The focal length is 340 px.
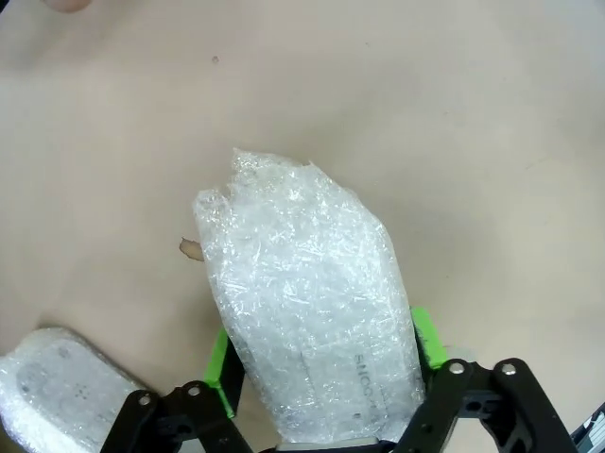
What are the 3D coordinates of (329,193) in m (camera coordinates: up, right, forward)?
(0.011, 0.008, 0.106)

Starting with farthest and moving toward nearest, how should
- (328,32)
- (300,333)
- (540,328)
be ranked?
(540,328), (328,32), (300,333)

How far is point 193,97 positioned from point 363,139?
88mm

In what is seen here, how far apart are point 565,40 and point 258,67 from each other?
0.623ft

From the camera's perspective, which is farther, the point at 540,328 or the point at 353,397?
the point at 540,328

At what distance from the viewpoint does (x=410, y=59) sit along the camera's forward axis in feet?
0.497

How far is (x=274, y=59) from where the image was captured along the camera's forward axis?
6.03 inches

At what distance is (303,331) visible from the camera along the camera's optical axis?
0.099 meters

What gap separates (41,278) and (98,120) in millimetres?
116

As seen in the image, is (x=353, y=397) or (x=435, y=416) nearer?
(x=435, y=416)

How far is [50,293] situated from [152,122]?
0.450 ft

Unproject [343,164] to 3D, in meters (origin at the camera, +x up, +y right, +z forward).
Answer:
(0.032, 0.020, 0.164)

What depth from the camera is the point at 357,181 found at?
0.166 meters

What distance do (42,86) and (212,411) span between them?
0.207 meters

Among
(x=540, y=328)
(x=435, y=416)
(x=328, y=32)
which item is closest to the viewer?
(x=435, y=416)

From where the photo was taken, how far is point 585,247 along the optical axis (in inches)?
6.73

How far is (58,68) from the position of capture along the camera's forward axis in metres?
0.152

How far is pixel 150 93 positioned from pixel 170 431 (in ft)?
0.511

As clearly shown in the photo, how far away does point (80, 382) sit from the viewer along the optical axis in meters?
0.158

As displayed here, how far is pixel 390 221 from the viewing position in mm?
170

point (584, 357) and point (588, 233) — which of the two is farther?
point (584, 357)

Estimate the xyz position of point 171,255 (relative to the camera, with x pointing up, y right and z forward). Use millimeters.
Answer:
(-14, -71, 176)

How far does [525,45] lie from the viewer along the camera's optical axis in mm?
145
